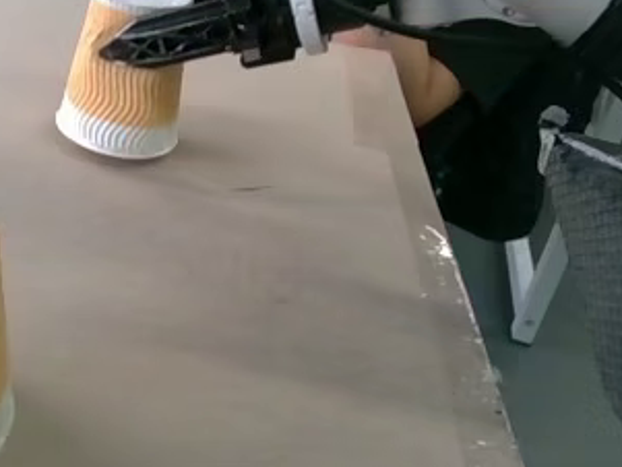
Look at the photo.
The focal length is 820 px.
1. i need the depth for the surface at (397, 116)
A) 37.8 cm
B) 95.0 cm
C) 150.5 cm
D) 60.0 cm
D
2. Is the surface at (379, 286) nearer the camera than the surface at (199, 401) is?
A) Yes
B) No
B
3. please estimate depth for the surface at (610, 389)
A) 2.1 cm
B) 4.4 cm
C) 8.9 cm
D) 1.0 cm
C
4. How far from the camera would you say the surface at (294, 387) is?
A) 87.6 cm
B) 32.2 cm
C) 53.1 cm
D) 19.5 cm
B
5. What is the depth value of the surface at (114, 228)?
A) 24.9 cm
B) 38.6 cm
B
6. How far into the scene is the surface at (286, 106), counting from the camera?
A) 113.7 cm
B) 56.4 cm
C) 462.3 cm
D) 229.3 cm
B
